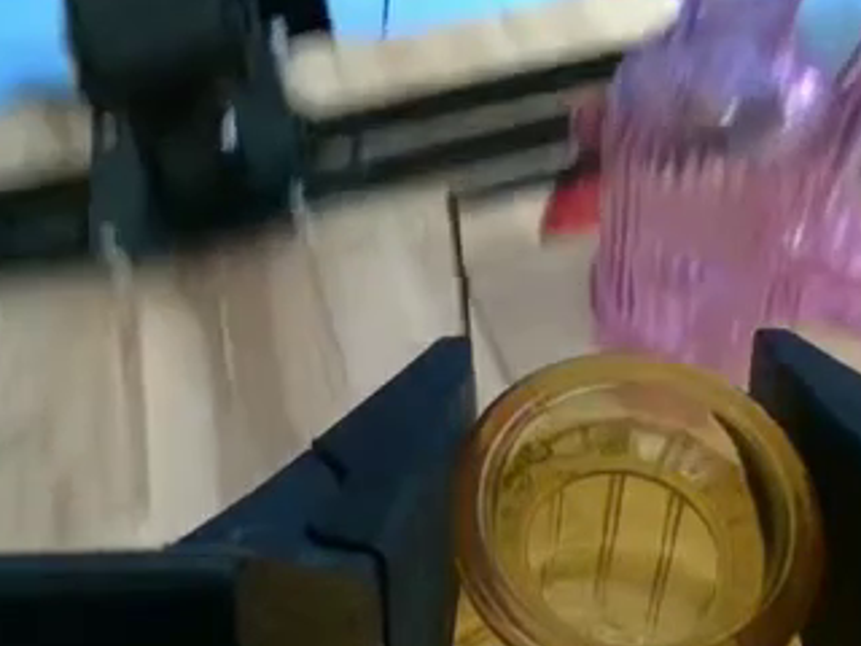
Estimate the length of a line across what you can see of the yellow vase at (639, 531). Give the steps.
Real size ≈ 3.5 cm
Opposite edges: (456, 531), (819, 531)
Size in the image = 819 - 456 = 363 px
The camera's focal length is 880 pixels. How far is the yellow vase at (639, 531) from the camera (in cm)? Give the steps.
Depth = focal length · real size / size in the image = 880 · 3.5 / 363 = 8.5 cm
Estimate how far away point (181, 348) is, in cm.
46.6
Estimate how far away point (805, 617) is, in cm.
8.0
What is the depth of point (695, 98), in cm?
21.0
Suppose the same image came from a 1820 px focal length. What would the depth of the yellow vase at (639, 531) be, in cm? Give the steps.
Depth = focal length · real size / size in the image = 1820 · 3.5 / 363 = 17.5 cm
